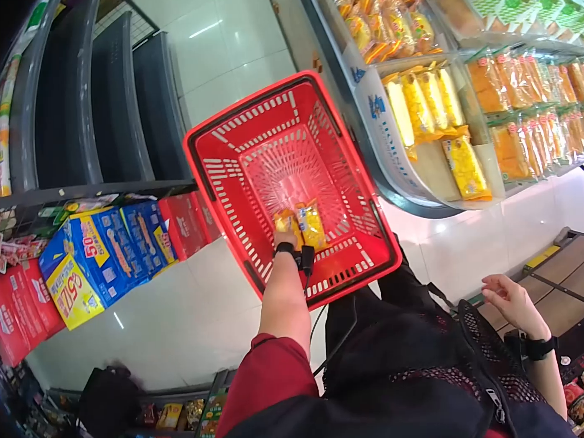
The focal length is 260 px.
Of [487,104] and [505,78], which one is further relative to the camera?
[487,104]

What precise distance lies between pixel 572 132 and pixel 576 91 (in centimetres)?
13.5

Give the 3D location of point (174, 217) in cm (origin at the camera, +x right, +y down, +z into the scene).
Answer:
(-44.5, -0.9, 89.3)

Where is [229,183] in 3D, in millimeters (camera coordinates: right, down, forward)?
(-162, -89, 641)

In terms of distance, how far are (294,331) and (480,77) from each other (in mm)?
523

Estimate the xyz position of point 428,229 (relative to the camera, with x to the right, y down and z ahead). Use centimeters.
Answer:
(74.4, 5.6, 126.9)

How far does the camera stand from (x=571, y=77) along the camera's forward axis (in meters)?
0.273

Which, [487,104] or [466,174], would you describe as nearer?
[487,104]

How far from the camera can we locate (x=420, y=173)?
475 millimetres

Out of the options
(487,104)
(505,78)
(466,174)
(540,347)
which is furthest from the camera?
(466,174)

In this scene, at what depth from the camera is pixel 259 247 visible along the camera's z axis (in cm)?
63.3

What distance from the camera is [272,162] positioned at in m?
0.772

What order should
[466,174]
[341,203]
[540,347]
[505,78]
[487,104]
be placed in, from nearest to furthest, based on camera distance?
1. [540,347]
2. [505,78]
3. [487,104]
4. [466,174]
5. [341,203]

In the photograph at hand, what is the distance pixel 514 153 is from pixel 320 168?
53.4 cm

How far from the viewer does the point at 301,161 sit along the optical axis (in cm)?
76.2

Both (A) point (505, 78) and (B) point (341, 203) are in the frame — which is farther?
(B) point (341, 203)

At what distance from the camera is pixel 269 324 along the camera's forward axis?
329 mm

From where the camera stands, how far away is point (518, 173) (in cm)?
33.7

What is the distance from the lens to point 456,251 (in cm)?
131.2

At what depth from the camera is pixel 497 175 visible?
14.46 inches

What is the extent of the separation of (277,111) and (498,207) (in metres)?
1.517

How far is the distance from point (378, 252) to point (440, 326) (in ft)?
1.012

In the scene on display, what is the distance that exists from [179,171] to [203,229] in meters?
0.311
